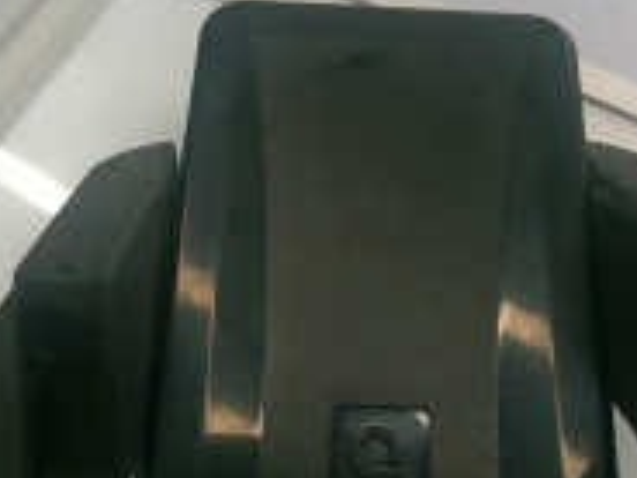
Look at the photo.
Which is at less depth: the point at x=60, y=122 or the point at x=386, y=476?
the point at x=386, y=476
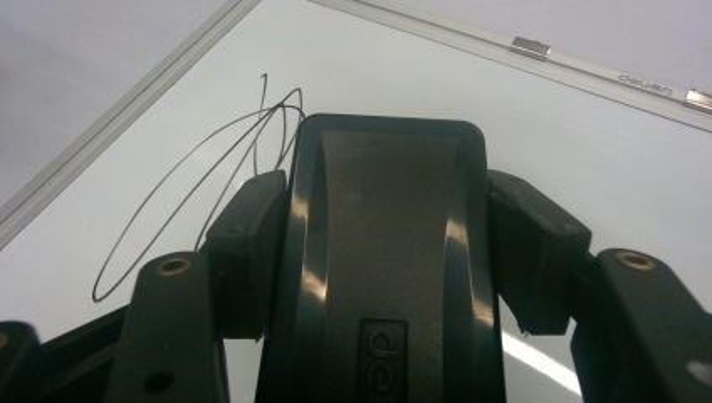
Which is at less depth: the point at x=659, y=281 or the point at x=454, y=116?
the point at x=659, y=281
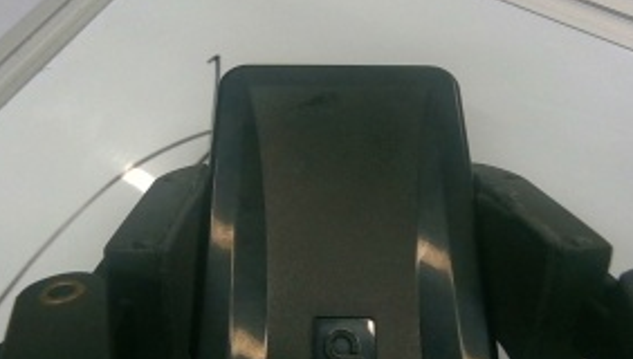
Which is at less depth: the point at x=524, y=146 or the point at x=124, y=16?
the point at x=524, y=146
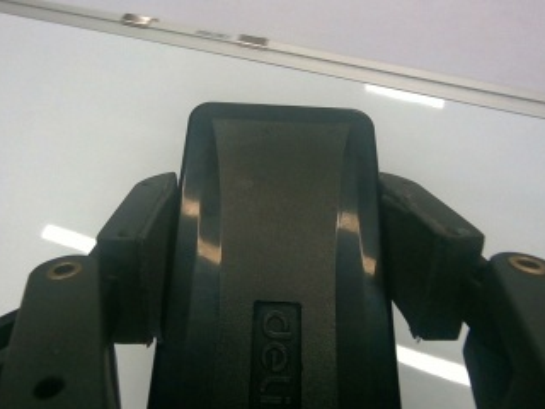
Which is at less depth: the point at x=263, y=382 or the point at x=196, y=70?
the point at x=263, y=382
